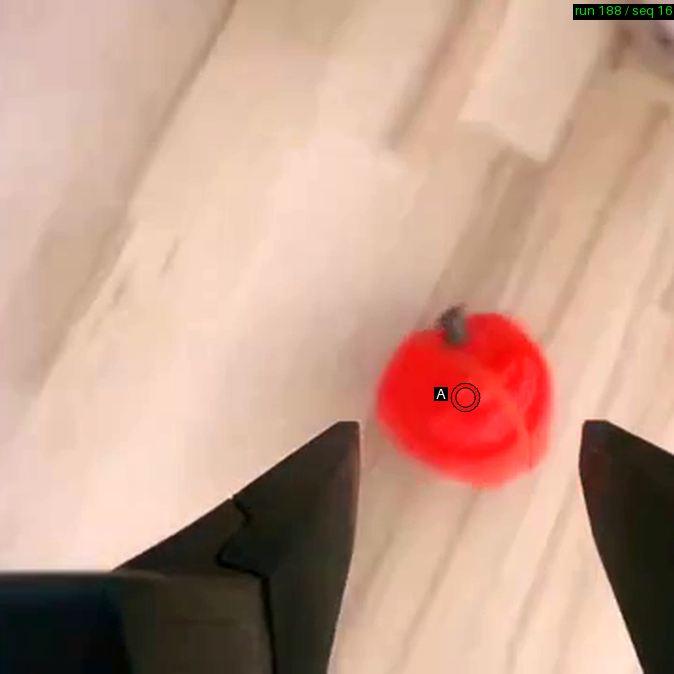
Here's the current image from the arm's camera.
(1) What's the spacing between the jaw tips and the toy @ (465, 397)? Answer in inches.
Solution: 3.2 inches
